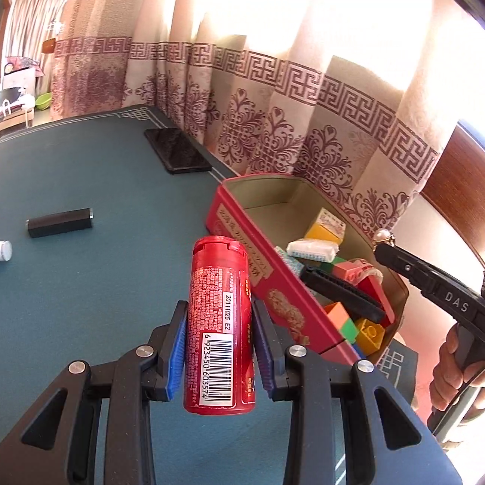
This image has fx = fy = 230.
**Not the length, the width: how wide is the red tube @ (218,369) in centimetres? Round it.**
around 3 cm

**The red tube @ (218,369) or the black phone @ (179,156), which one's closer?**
the red tube

